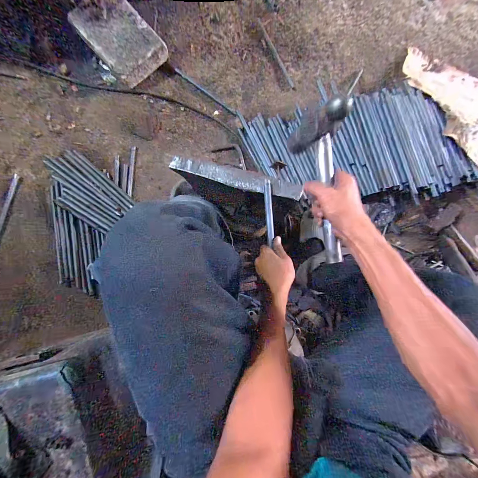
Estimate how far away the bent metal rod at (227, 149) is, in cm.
94.4
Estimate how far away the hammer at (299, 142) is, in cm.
39.9
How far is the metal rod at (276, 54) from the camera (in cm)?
103.4
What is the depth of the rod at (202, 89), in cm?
97.0
